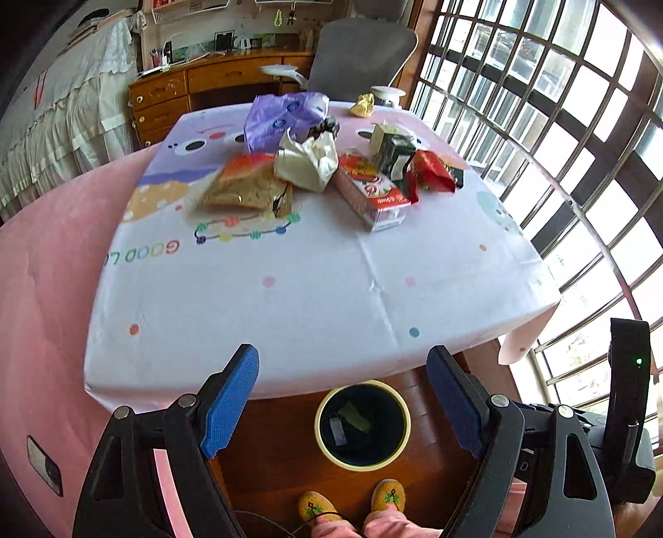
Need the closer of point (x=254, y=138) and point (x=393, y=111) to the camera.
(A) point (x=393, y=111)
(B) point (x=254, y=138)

(B)

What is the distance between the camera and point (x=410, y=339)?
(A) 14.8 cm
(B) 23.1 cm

(B)

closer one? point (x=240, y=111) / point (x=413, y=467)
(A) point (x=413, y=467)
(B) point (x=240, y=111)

(B)

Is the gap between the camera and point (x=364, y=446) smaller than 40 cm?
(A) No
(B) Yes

(A)

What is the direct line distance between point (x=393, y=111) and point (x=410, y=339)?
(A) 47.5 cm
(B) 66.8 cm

(B)

